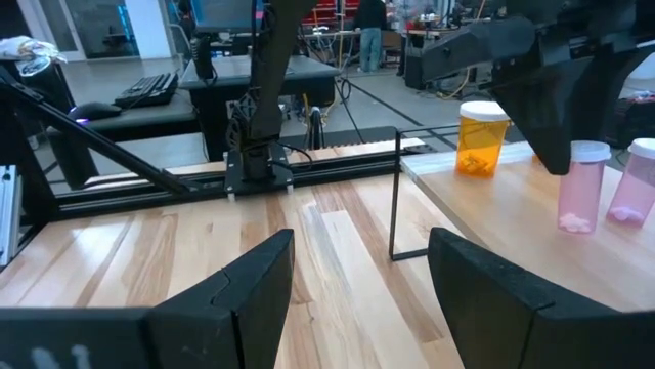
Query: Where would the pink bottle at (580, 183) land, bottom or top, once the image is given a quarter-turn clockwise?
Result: bottom
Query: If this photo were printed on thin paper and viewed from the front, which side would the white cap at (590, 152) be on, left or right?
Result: right
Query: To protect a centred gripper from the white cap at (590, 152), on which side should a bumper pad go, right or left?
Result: right
